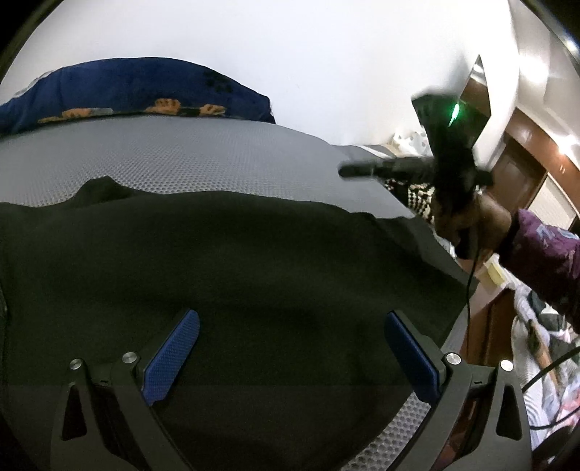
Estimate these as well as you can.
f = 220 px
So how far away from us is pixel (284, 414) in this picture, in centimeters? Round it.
Roughly 9 centimeters.
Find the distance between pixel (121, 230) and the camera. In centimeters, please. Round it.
Roughly 12 centimeters.
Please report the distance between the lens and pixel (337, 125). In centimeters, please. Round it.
Roughly 69 centimeters.
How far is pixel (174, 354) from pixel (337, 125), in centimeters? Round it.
Roughly 80 centimeters.
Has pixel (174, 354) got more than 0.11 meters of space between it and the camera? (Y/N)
N.
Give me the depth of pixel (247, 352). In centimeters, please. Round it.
Roughly 11 centimeters.
